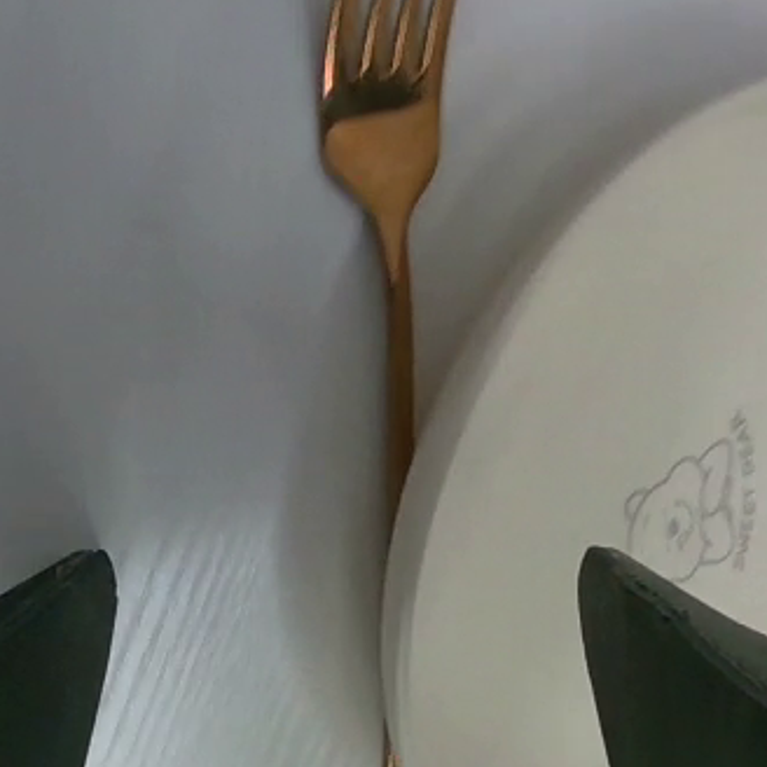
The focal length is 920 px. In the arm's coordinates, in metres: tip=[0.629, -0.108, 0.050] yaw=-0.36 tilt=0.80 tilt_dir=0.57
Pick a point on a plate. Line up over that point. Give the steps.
Plate: pixel (747, 433)
Where the gripper would land: (292, 543)
Error right in the picture: about 0.118 m
Error up in the picture: about 0.006 m
Picture right, in the arm's axes = (cos(yaw), sin(yaw)) = (cos(-0.36), sin(-0.36)) = (0.936, -0.352)
Picture up, in the arm's axes = (-sin(yaw), cos(yaw)) = (0.352, 0.936)
Move = error right * picture right + error up * picture up = 0.118 * (0.936, -0.352) + 0.006 * (0.352, 0.936) = (0.113, -0.036) m
Target = tip + move = (0.629, -0.108) + (0.113, -0.036) = (0.742, -0.144) m
Length of the move = sqrt(0.113^2 + (-0.036)^2) = 0.119 m
Already lined up (within 0.02 m)? 0.119 >= 0.02, so no
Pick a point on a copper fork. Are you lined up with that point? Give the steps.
Copper fork: pixel (394, 246)
Where the gripper would land: (292, 543)
Error right in the picture: about 0.018 m
Error up in the picture: about 0.052 m
Picture right, in the arm's axes = (cos(yaw), sin(yaw)) = (cos(-0.36), sin(-0.36)) = (0.936, -0.352)
Picture up, in the arm's axes = (-sin(yaw), cos(yaw)) = (0.352, 0.936)
Move = error right * picture right + error up * picture up = 0.018 * (0.936, -0.352) + 0.052 * (0.352, 0.936) = (0.035, 0.042) m
Target = tip + move = (0.629, -0.108) + (0.035, 0.042) = (0.664, -0.066) m
Length of the move = sqrt(0.035^2 + 0.042^2) = 0.055 m
Lined up (within 0.02 m)? 0.055 >= 0.02, so no
